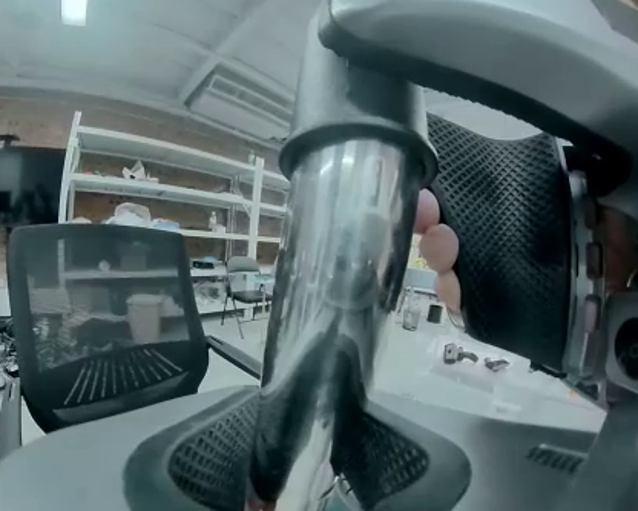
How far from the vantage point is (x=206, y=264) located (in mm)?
2551

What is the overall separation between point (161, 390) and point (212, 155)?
2.551 metres

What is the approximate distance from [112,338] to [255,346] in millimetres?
1807

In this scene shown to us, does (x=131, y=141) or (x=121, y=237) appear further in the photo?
(x=131, y=141)

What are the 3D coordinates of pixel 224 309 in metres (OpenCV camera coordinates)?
(-1.135, 0.645, 2.612)

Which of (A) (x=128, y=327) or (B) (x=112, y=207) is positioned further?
(B) (x=112, y=207)

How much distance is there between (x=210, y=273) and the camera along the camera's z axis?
2.465 metres

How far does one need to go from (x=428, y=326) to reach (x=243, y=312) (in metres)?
2.887

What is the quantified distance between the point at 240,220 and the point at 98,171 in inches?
79.21

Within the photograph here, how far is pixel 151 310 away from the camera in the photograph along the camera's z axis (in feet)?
1.769

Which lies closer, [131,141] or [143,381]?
[143,381]

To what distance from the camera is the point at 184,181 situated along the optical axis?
2.749m

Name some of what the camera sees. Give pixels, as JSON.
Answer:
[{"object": "shiny metal wand", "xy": [335, 283]}]

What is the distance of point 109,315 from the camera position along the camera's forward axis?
0.445 metres

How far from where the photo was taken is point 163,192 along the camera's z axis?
2.245 m

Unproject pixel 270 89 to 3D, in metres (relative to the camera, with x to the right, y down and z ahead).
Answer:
(-0.570, -2.139, 2.628)

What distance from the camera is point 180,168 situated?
2.680m

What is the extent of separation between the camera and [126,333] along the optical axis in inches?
18.48
